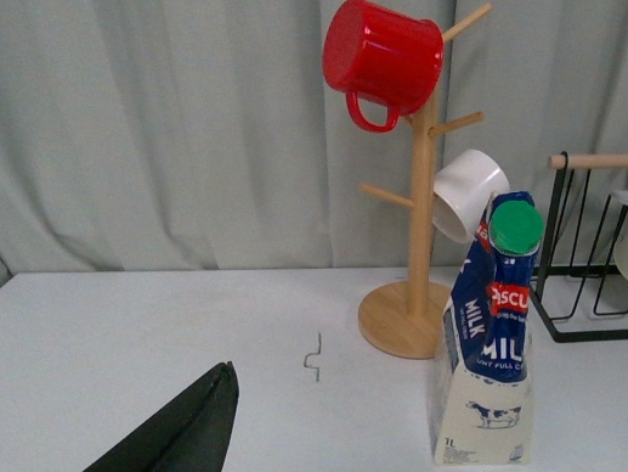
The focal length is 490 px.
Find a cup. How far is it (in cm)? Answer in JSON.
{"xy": [380, 54], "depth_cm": 33.6}
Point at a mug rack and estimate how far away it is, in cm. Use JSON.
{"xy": [592, 303], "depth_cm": 55.4}
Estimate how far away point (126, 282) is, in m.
0.603
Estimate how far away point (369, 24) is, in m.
0.328
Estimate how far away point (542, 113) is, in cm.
49.9
